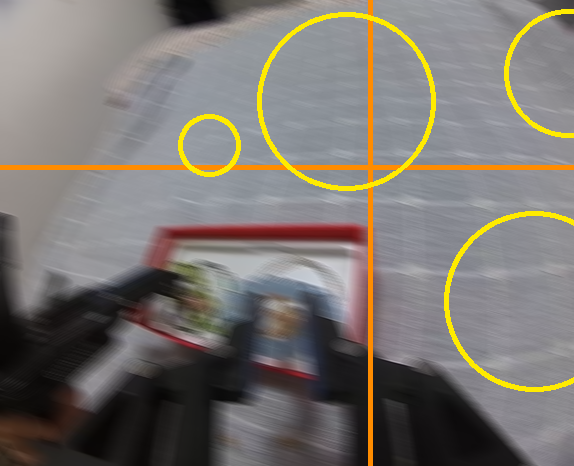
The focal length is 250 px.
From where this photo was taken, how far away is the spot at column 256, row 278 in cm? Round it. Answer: The depth of the spot at column 256, row 278 is 17cm.
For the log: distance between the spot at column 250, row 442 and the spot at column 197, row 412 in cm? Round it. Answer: The straight-line distance between the spot at column 250, row 442 and the spot at column 197, row 412 is 14cm.
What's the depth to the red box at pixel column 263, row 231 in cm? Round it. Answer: The camera sees the red box at pixel column 263, row 231 at a depth of 18cm.
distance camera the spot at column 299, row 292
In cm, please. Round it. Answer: In this image, the depth of the spot at column 299, row 292 is roughly 16cm.
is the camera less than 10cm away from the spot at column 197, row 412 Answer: yes
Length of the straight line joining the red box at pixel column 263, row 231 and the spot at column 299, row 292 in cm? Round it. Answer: Taking depth into account, the red box at pixel column 263, row 231 and the spot at column 299, row 292 are 5cm apart.
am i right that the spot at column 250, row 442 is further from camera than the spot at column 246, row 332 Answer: yes
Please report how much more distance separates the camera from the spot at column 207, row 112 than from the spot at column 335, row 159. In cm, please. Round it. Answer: Measured from the camera, the spot at column 207, row 112 sits behind the spot at column 335, row 159 by 25cm.
